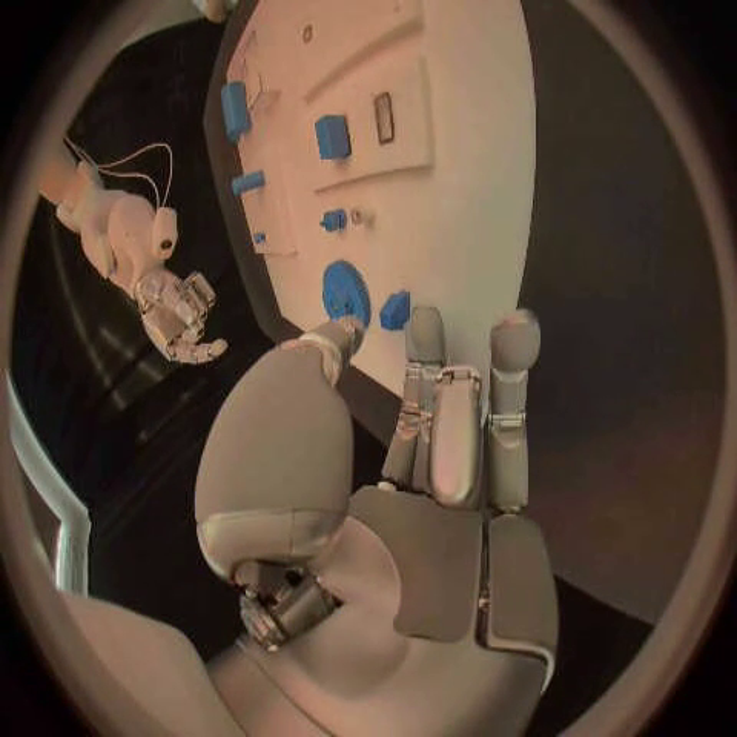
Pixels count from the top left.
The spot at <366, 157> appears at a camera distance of 10.7 cm.
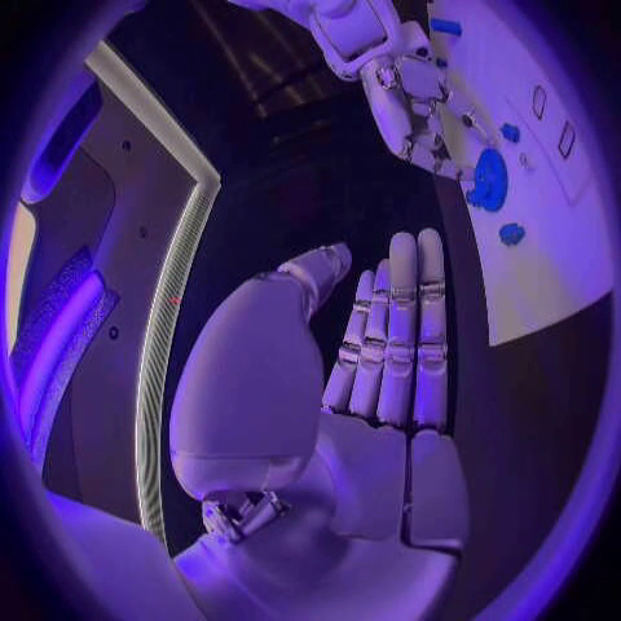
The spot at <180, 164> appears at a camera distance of 135.0 cm.
